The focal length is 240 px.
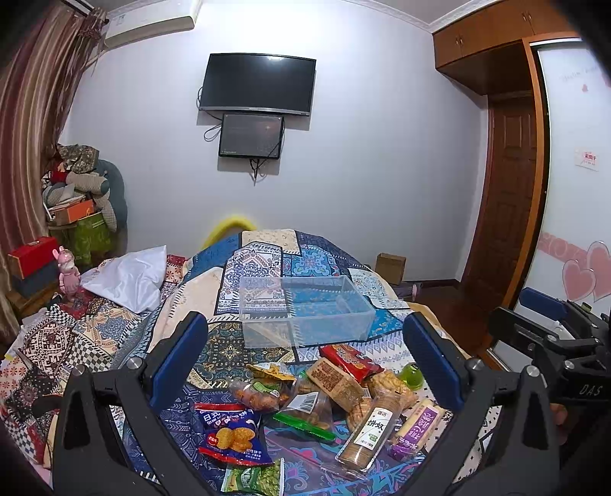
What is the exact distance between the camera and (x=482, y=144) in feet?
5.42

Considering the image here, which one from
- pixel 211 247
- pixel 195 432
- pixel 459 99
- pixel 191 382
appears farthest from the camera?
pixel 459 99

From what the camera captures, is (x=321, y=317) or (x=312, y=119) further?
(x=312, y=119)

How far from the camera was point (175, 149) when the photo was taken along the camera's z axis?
4.299 feet

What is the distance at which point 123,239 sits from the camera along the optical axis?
139.6cm

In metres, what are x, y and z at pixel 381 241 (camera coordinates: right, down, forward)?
(0.596, -0.040, 1.794)

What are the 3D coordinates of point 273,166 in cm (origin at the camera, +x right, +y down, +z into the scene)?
(-21.2, -52.3, 147.6)

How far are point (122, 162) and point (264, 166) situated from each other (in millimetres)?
1088

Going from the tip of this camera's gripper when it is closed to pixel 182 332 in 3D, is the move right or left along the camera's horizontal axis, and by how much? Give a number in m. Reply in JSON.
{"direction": "left", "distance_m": 0.054}

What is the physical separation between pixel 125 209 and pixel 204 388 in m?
1.58

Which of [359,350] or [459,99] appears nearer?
[359,350]

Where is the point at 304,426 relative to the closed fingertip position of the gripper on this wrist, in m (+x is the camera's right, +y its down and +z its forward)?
(-0.002, 0.177, 0.086)

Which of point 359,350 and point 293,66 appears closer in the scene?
point 359,350

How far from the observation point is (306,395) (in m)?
0.26

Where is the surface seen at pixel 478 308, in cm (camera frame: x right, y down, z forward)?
(159.8, 58.2, 169.6)

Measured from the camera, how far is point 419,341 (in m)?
0.09

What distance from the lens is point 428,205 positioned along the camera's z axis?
1.76 meters

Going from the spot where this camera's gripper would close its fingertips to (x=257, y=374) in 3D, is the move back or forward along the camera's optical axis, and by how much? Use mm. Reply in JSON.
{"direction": "forward", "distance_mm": 146}

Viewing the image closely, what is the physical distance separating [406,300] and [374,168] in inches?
37.84

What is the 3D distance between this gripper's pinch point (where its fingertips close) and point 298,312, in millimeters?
409

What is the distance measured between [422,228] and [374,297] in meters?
1.47

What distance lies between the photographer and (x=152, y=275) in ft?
2.69

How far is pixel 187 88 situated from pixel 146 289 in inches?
52.17

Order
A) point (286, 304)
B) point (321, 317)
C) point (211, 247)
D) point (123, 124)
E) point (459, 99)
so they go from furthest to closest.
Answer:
point (459, 99), point (123, 124), point (211, 247), point (286, 304), point (321, 317)

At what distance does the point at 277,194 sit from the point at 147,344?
129.1 cm

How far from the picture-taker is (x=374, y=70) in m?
1.33

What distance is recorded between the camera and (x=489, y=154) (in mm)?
1584
